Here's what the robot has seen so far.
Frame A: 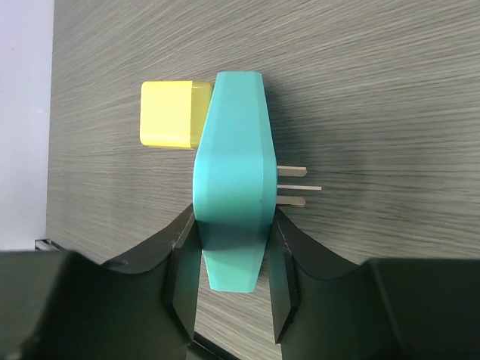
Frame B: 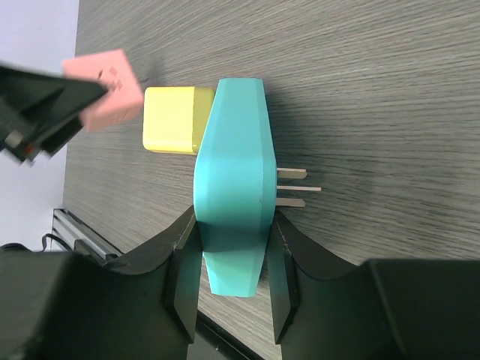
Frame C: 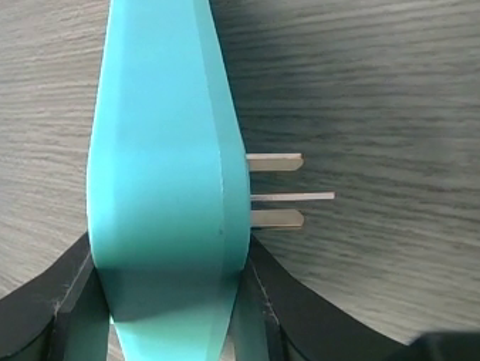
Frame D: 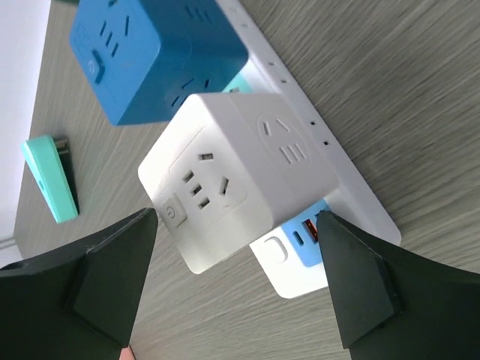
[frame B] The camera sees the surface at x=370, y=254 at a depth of 0.159 meters.
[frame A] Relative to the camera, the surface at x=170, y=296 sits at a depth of 0.078 meters.
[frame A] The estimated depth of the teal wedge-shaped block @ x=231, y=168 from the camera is 0.112 meters.
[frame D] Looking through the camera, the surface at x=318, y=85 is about 0.168 meters away.
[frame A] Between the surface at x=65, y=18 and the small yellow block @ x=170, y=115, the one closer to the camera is the small yellow block @ x=170, y=115.
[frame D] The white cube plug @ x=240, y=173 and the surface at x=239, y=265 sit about 0.162 meters from each other.
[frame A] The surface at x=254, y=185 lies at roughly 0.112 meters from the camera.
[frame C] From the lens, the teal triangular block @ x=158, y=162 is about 0.106 meters away.
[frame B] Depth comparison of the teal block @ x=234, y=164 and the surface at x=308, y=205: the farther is the surface at x=308, y=205.
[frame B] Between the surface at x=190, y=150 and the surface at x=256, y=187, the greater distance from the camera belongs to the surface at x=190, y=150.
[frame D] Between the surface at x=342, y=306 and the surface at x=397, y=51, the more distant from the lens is the surface at x=397, y=51.
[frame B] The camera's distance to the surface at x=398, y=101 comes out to 0.151 meters.
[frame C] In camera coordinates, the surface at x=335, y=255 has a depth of 0.184 meters.
